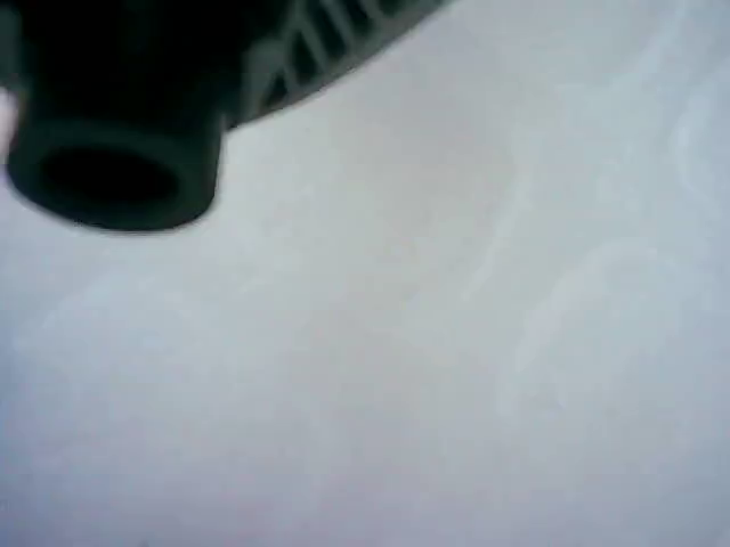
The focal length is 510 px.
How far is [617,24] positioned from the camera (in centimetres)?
18.7

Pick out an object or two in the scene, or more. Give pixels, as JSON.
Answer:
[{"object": "black sleeve", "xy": [112, 171]}]

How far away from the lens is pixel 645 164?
0.660 feet

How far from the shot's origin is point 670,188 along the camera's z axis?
20.4 cm

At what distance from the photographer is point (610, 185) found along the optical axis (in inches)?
8.02

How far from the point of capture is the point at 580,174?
0.665 feet
